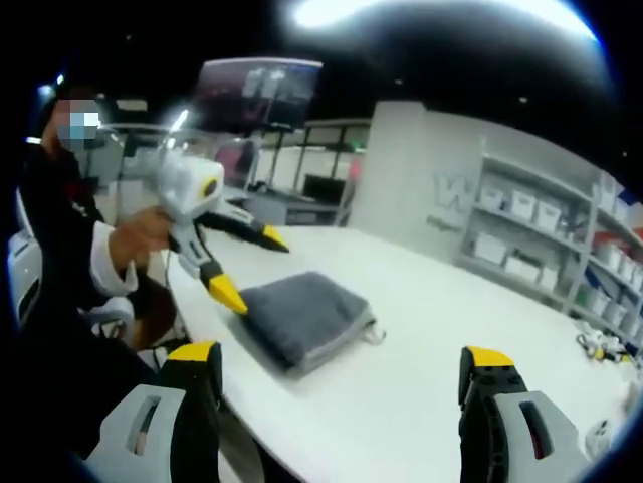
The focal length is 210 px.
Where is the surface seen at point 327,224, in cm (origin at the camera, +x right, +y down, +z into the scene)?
(-12.0, -36.8, 314.8)

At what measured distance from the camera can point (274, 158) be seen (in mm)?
4824

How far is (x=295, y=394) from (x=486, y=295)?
0.847 meters

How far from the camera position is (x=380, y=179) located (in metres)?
3.002

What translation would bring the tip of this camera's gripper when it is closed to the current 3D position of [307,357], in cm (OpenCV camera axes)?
(-4.2, 6.6, 9.0)

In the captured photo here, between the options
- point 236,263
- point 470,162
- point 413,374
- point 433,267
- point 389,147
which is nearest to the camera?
point 413,374

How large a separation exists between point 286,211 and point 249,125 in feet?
5.810

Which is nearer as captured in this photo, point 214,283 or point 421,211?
point 214,283

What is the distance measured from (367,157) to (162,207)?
323.5 centimetres

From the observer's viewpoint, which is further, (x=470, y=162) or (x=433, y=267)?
(x=470, y=162)

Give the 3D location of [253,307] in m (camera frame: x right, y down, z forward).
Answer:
(-0.112, 0.080, 0.272)

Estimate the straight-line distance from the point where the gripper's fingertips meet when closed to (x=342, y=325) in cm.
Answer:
17.6

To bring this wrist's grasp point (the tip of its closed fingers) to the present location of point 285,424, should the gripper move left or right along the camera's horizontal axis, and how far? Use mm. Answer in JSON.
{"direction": "left", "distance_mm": 61}

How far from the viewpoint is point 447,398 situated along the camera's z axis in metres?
0.217

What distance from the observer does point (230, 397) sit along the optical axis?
168mm

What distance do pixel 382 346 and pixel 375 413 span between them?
0.459 feet

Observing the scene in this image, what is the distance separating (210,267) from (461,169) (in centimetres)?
306.3

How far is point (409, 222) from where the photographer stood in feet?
9.489

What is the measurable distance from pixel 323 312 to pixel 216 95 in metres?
1.005

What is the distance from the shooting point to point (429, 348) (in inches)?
13.21

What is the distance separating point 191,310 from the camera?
0.920 ft

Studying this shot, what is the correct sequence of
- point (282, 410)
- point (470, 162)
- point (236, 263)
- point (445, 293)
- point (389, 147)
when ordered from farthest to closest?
point (389, 147) → point (470, 162) → point (445, 293) → point (236, 263) → point (282, 410)

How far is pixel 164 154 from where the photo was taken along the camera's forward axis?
0.170m

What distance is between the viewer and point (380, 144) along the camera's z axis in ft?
9.552

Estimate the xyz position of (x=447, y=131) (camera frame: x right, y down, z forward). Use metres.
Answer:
(1.596, -1.682, 2.384)

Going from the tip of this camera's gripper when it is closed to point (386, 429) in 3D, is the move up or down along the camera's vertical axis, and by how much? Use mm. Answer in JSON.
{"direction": "down", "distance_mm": 144}

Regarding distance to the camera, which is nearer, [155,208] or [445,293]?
[155,208]
